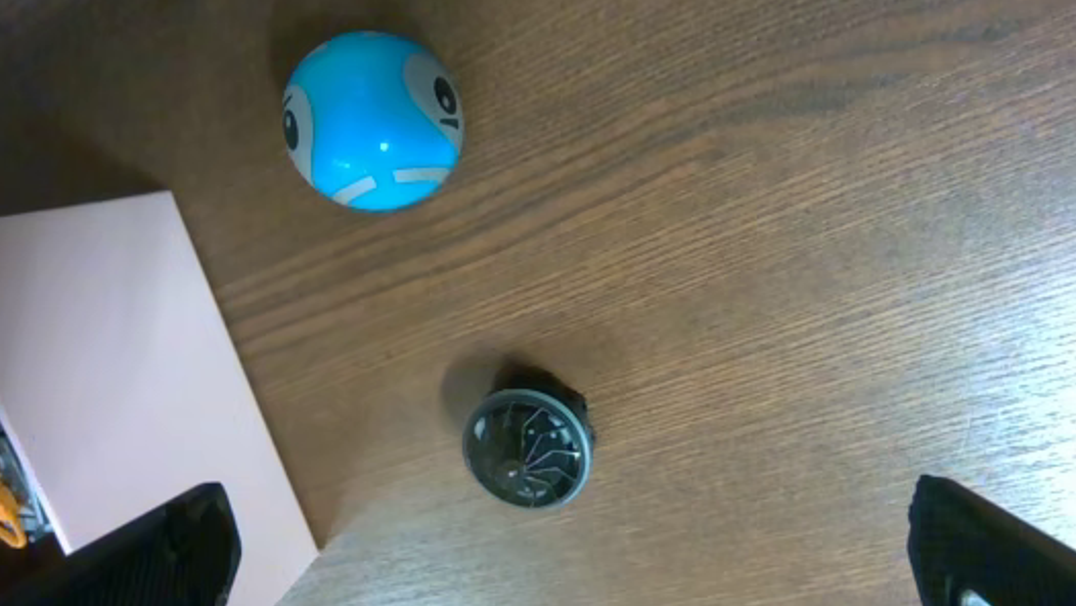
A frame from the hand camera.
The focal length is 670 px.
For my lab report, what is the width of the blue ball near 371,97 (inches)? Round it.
2
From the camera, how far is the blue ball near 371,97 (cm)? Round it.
21
